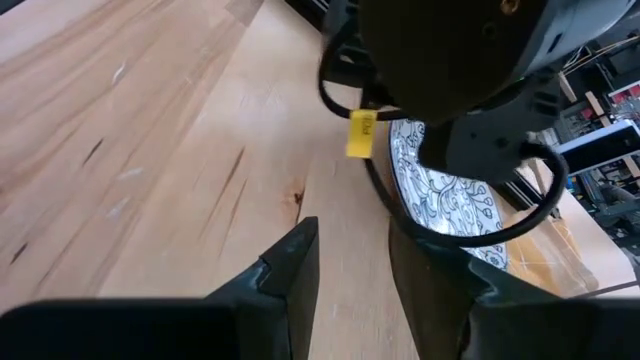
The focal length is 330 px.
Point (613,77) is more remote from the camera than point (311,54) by 2.110 metres.
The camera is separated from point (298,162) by 0.245 metres.
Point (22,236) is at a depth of 0.124 metres.
